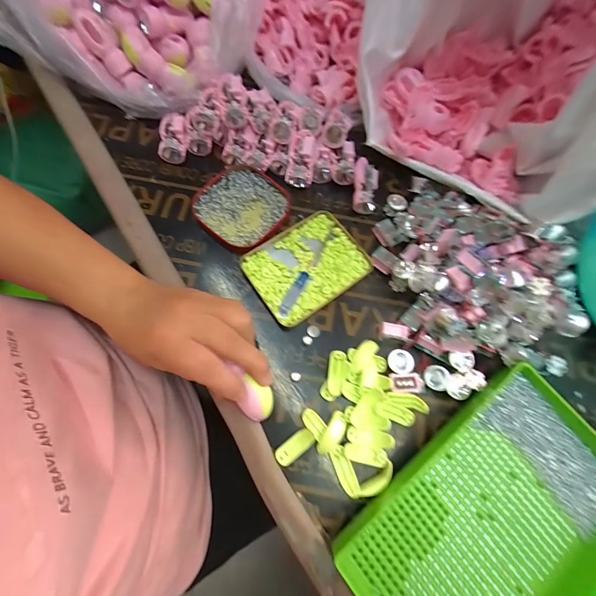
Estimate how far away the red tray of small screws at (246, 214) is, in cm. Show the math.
Opposite edges: (213, 237), (272, 179)
Actual size: about 9.9 cm
Size in pixels = sqrt((272 - 213)^2 + (237 - 179)^2) = 83 px
Focal length: about 310 px
Depth = focal length * actual size / size in pixels = 310 * 9.9 / 83 = 37.0 cm
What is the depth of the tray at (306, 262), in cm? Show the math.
Opposite edges: (259, 298), (350, 234)
Actual size: about 12.3 cm
Size in pixels = sqrt((350 - 259)^2 + (298 - 234)^2) = 111 px
Depth = focal length * actual size / size in pixels = 310 * 12.3 / 111 = 34.4 cm
